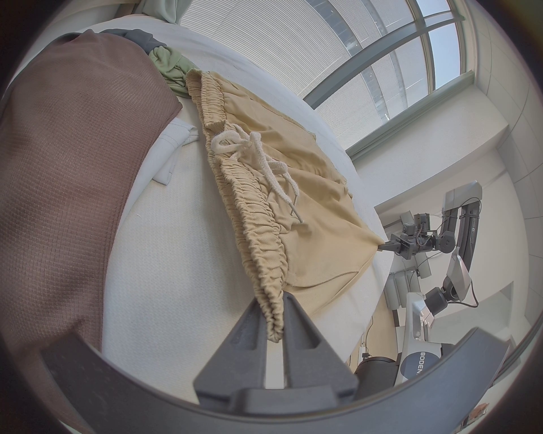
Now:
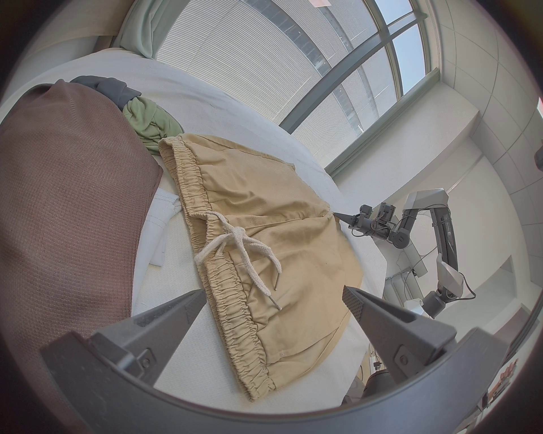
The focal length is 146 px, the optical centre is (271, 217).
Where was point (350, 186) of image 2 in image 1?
[369, 173]
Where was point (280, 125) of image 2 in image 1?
[304, 98]
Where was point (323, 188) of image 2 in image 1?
[342, 165]
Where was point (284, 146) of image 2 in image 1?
[306, 117]
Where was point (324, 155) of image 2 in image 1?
[346, 138]
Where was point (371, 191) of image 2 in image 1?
[389, 181]
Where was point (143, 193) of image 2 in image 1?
[160, 115]
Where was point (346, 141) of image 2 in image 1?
[370, 126]
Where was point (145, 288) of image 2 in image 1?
[143, 200]
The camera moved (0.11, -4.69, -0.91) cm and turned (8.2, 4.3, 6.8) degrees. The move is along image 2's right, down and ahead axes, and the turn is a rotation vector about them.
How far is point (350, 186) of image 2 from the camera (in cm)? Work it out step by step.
In image 1: (369, 173)
Lens distortion: too large to triangulate
Depth by eye ≈ 191.5 cm
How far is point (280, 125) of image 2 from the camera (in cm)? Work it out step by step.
In image 1: (304, 98)
Lens distortion: too large to triangulate
Depth by eye ≈ 135.1 cm
